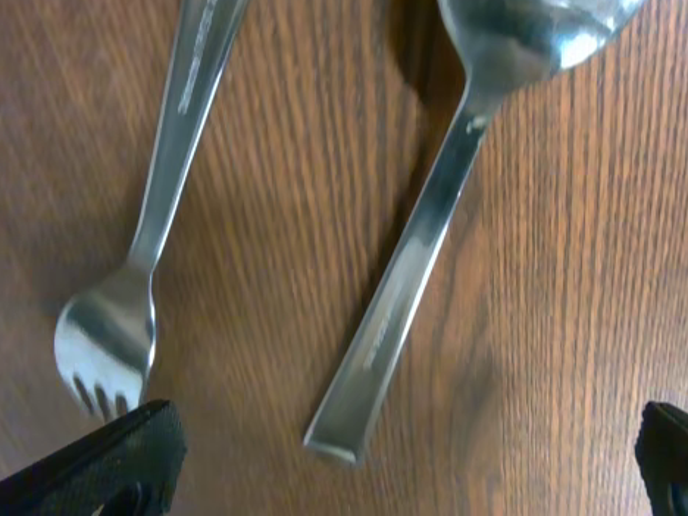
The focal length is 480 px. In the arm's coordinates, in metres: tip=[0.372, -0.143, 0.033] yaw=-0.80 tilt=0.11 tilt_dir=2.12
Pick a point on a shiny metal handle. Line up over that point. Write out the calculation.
Shiny metal handle: pixel (347, 412)
Going straight down, the gripper lands at: (421, 317)
Error right in the image ≈ -0.022 m
Error up in the image ≈ -0.036 m
Image right, in the arm's axes = (cos(yaw), sin(yaw)) = (cos(-0.80), sin(-0.80)) = (0.697, -0.717)
Image up, in the arm's axes = (-sin(yaw), cos(yaw)) = (0.717, 0.697)
Move = error right × image right + error up × image up = -0.022 × (0.697, -0.717) + (-0.036) × (0.717, 0.697) = (-0.041, -0.009) m
Goal = tip + move = (0.372, -0.143) + (-0.041, -0.009) = (0.331, -0.152) m
Distance to move = √((-0.041)² + (-0.009)²) = 0.042 m
Lined up to begin with (within 0.02 m)? 0.042 ≥ 0.02, so no
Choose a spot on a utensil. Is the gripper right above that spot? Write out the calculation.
Utensil: pixel (524, 30)
Going straight down, the gripper lands at: (421, 317)
Error right in the image ≈ 0.019 m
Error up in the image ≈ 0.072 m
Image right, in the arm's axes = (cos(yaw), sin(yaw)) = (cos(-0.80), sin(-0.80)) = (0.697, -0.717)
Image up, in the arm's axes = (-sin(yaw), cos(yaw)) = (0.717, 0.697)
Move = error right × image right + error up × image up = 0.019 × (0.697, -0.717) + 0.072 × (0.717, 0.697) = (0.065, 0.037) m
Goal = tip + move = (0.372, -0.143) + (0.065, 0.037) = (0.437, -0.106) m
Distance to move = √(0.065² + 0.037²) = 0.075 m
Lined up (within 0.02 m)? 0.075 ≥ 0.02, so no
